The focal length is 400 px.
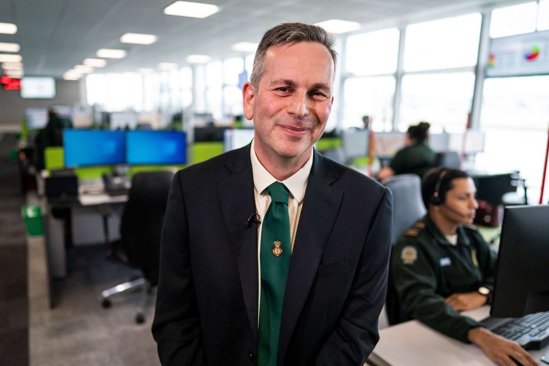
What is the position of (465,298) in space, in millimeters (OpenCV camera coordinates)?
(759, 460, 1579)

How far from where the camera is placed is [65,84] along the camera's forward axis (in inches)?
732

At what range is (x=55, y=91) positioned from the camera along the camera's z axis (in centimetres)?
1832

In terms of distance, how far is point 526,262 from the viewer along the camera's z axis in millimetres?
1179

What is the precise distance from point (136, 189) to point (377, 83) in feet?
20.0

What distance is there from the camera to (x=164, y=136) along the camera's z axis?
3917 mm

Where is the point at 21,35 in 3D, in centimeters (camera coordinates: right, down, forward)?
(-472, -275, 745)

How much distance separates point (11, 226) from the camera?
192 inches

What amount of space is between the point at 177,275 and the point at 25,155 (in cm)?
673

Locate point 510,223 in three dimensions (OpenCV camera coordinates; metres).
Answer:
(0.68, 0.12, 1.14)

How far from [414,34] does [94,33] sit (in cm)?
565

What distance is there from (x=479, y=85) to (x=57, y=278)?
5.72 meters

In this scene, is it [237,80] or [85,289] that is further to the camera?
[237,80]

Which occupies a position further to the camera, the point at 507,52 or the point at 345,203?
the point at 507,52

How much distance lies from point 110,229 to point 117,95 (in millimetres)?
17154

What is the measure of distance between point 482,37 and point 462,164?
2.00 metres

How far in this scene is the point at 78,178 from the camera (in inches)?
133

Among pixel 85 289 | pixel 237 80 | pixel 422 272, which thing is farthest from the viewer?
pixel 237 80

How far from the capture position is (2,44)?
28.0ft

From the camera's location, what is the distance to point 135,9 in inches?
211

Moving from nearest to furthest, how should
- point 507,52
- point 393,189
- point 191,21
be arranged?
point 393,189 < point 507,52 < point 191,21

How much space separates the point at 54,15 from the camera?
5.75 m

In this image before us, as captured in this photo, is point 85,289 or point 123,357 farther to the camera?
point 85,289
